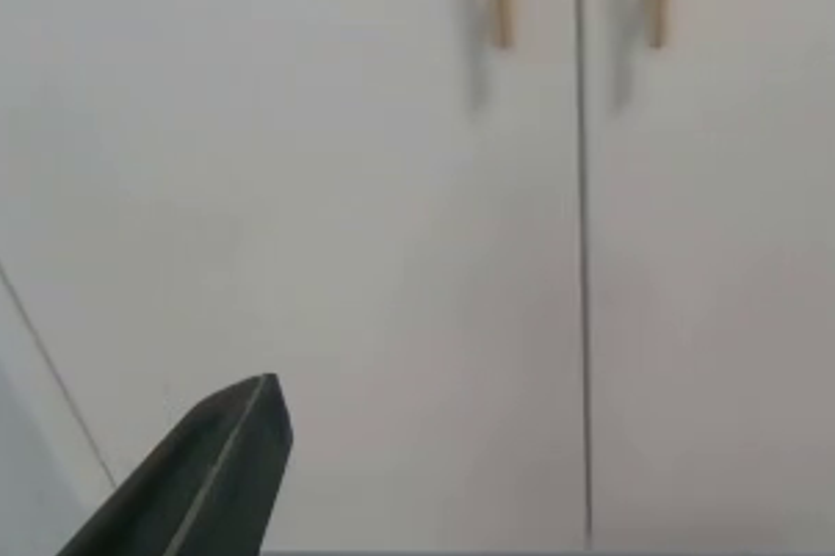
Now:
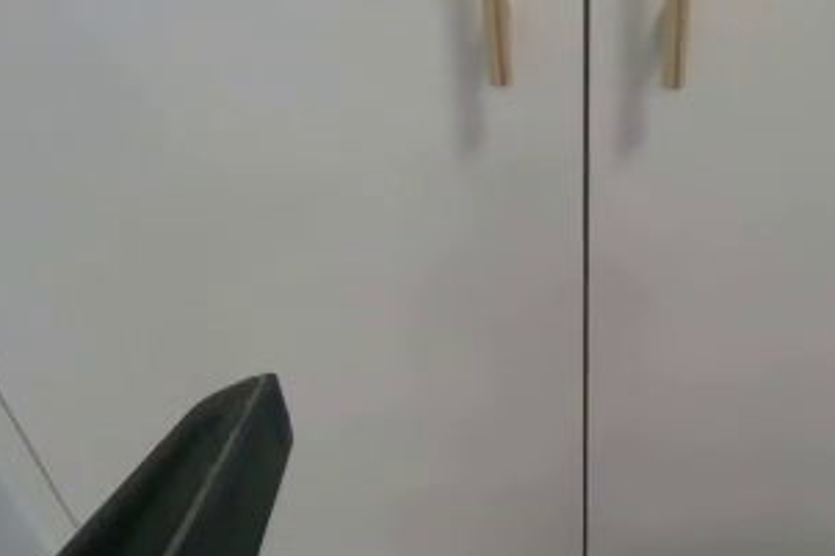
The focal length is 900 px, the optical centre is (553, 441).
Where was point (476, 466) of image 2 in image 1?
[486, 414]
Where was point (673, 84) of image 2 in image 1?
[659, 42]
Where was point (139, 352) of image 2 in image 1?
[174, 310]
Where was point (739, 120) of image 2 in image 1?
[719, 77]
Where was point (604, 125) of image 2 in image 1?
[597, 85]
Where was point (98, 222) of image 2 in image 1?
[138, 186]
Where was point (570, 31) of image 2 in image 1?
out of view
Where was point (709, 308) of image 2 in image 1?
[697, 256]
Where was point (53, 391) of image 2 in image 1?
[94, 349]
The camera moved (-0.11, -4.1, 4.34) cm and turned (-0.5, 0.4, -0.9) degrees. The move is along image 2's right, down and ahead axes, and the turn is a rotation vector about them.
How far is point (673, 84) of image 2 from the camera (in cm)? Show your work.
In image 1: (659, 42)
Lens distortion: small
Without the rotation = (659, 42) rotated by (0.5, -0.4, 0.9) degrees = (659, 35)
Shift in y = 35 - 84 = -49 px
Pixels from centre = 35 - 441 = -406 px
Depth = (focal length * move down - pixels from centre * move ahead) / shift = (900 * (-4.1) - (-406) * 4.34) / (-49) = (-3690 - (-1762.04)) / (-49) = -1927.96 / (-49) = 39.3 cm
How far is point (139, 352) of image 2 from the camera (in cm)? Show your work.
In image 1: (174, 310)
Lens distortion: small
Without the rotation = (174, 310) rotated by (0.5, -0.4, 0.9) degrees = (168, 296)
Shift in y = 296 - 352 = -56 px
Pixels from centre = 296 - 441 = -145 px
Depth = (focal length * move down - pixels from centre * move ahead) / shift = (900 * (-4.1) - (-145) * 4.34) / (-56) = (-3690 - (-629.3)) / (-56) = -3060.7 / (-56) = 54.7 cm
